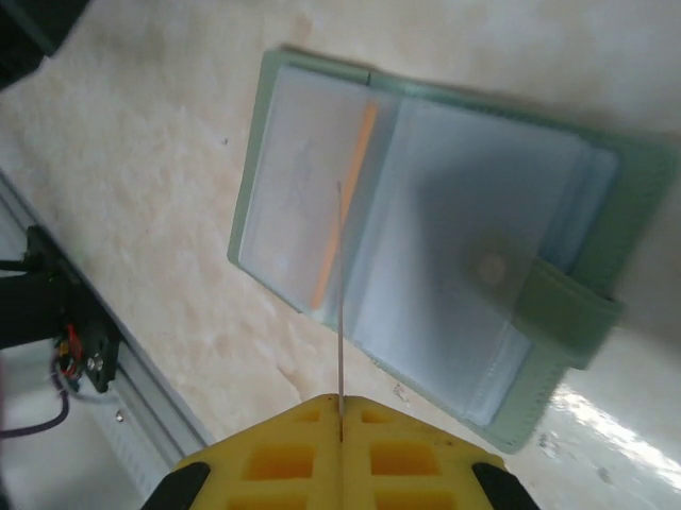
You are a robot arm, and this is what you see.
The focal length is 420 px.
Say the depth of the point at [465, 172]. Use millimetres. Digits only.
139

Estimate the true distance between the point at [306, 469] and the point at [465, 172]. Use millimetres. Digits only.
105

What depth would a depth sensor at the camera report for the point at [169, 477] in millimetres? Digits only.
60

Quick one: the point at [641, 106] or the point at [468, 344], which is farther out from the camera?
point at [468, 344]

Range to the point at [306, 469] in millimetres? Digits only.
71

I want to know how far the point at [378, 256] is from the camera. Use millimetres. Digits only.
163

